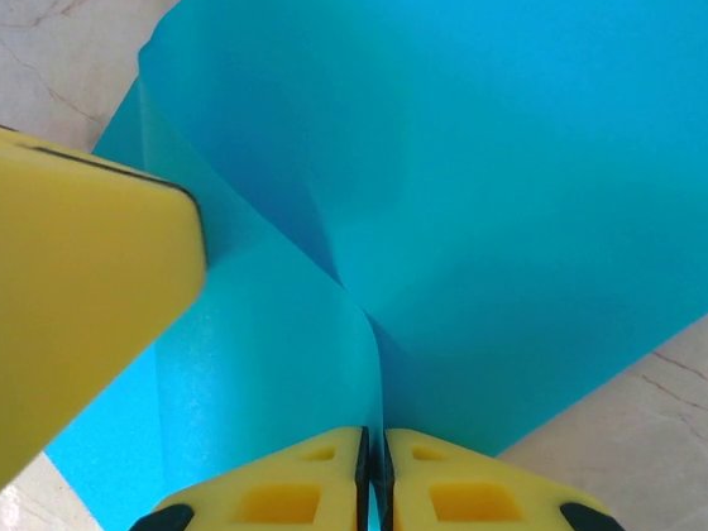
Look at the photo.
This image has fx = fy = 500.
### I want to know how far point column 620, row 439 is from the camera.
Looks like 0.077 metres.

### Estimate how far from the lens point column 688, row 329 is.
Close to 0.070 metres.

### Between point column 707, row 187 and point column 25, row 62, which is at greater depth?
Probably point column 25, row 62.

### What's the camera's distance to point column 310, row 493?
Its depth is about 0.069 metres.

